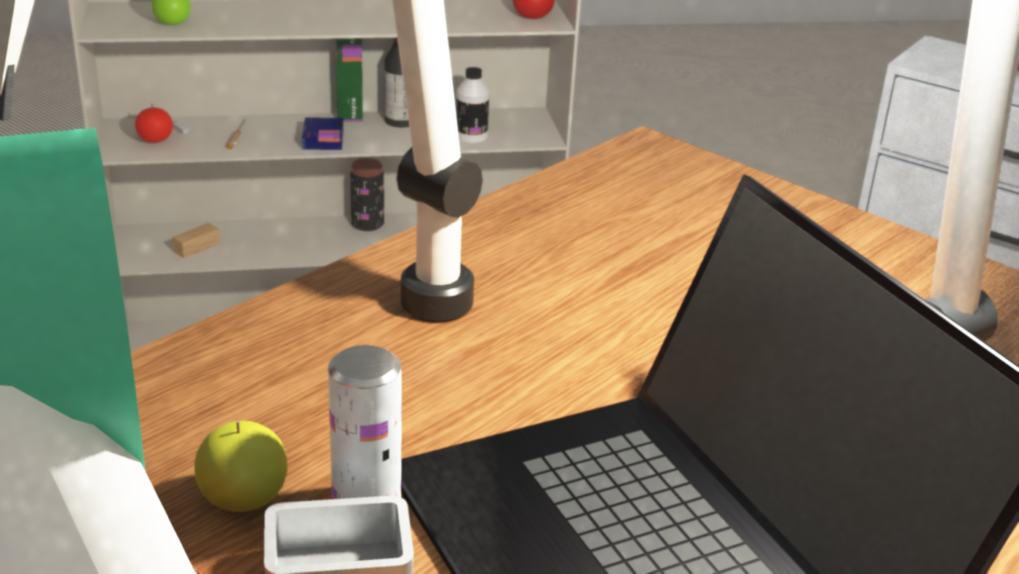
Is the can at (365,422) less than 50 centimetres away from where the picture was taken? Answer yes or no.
No

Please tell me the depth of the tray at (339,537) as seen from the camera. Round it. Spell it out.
Ninety-five centimetres

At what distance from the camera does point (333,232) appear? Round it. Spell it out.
Two hundred fifty-one centimetres

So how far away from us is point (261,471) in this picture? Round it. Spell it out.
Ninety-five centimetres

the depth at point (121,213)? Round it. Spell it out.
Two hundred forty-eight centimetres

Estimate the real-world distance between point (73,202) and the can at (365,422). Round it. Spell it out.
Sixty-two centimetres

